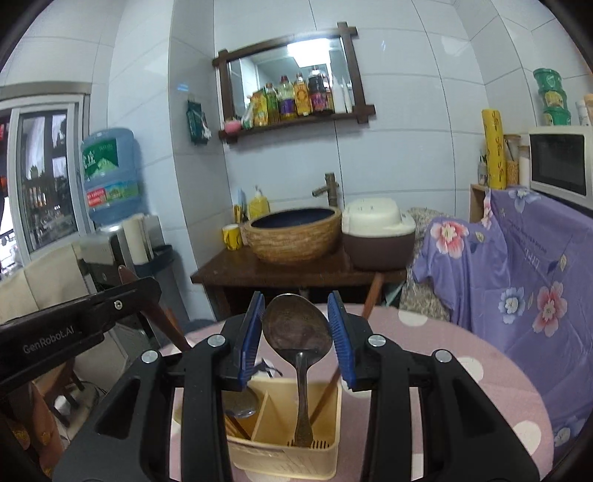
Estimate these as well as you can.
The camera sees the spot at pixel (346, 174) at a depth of 1042 mm.
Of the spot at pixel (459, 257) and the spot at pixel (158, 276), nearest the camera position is the spot at pixel (459, 257).
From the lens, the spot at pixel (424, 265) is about 625 mm away.
